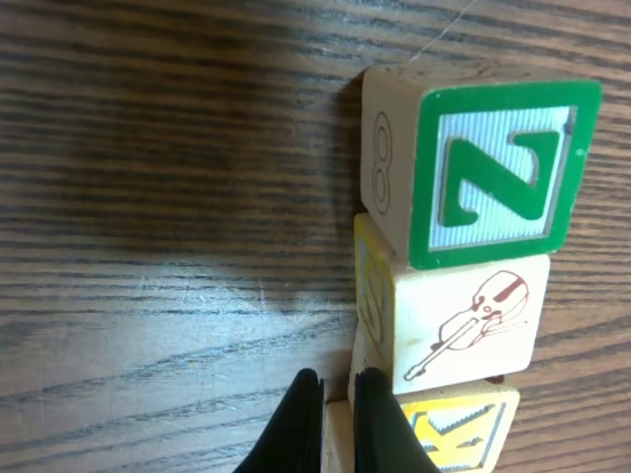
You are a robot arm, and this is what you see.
[request] How far apart are the cream block at pixel (463,331) and the yellow block at pixel (471,440) in real space, point to point? Tell me briefly.
[reply] That's roughly 3.3 cm.
[request] Of the two, the yellow block at pixel (471,440) and the surface at (464,260), which one is farther back? Tell me briefly.
[reply] It's the yellow block at pixel (471,440).
[request] Roughly how far is the surface at (58,279) from the surface at (298,45) in the actual scene? Tell me briefly.
[reply] About 7.1 cm, straight-line.
[request] How far back from the lens is the cream block at pixel (463,331)? Tell me briefly.
[reply] It's about 8.1 cm away.
[request] what depth is the surface at (343,195) at
Tell me briefly.
[reply] Close to 9.8 cm.
[request] Could you estimate how far the surface at (572,65) is from the camera? Tell me briefly.
[reply] Close to 9.3 cm.
[request] does the surface at (298,45) exceed 3 cm in distance from the camera
Write 1 for yes and 0 for no.
[reply] 1
